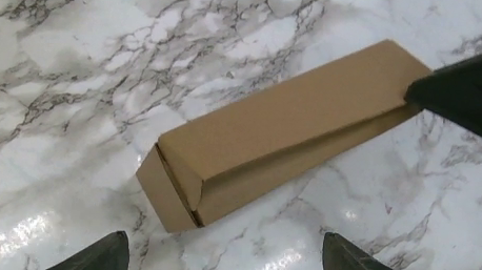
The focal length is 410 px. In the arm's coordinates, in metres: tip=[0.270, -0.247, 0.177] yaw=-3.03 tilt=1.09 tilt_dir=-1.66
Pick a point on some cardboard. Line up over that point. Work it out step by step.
Cardboard: pixel (231, 154)
Going straight down, the gripper lands at: (156, 253)
Offset right in the image ~ 0.019 m
Offset up in the image ~ 0.046 m
Image right, in the arm's axes = (cos(yaw), sin(yaw)) = (cos(-3.03), sin(-3.03)) = (-0.994, -0.111)
Image up, in the arm's axes = (-sin(yaw), cos(yaw)) = (0.111, -0.994)
Move = offset right * image right + offset up * image up = 0.019 * (-0.994, -0.111) + 0.046 * (0.111, -0.994) = (-0.014, -0.048) m
Goal = tip + move = (0.270, -0.247) + (-0.014, -0.048) = (0.256, -0.295) m
Length of the move = sqrt((-0.014)**2 + (-0.048)**2) = 0.050 m
Lined up already (within 0.02 m)? 0.050 >= 0.02, so no
